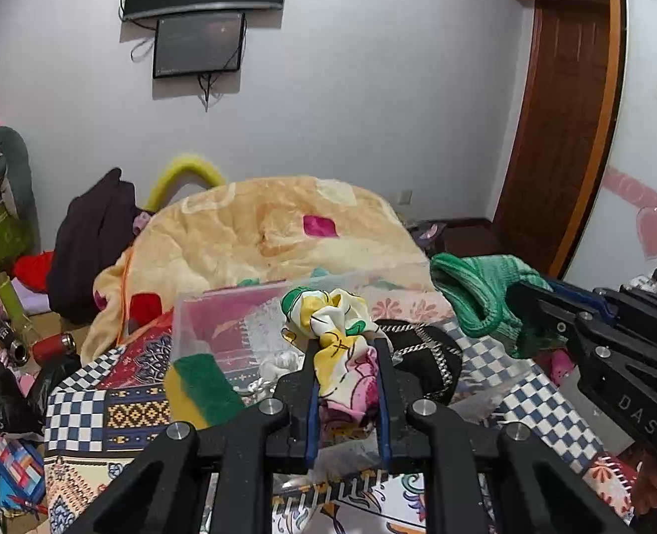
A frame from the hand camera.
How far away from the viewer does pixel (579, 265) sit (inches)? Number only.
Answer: 39.9
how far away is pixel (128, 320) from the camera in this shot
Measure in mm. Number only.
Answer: 484
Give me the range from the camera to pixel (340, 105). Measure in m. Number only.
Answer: 1.409
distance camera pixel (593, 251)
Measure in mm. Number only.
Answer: 938
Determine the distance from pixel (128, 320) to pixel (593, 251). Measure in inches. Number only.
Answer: 62.0
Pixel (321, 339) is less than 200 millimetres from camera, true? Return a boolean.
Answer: True
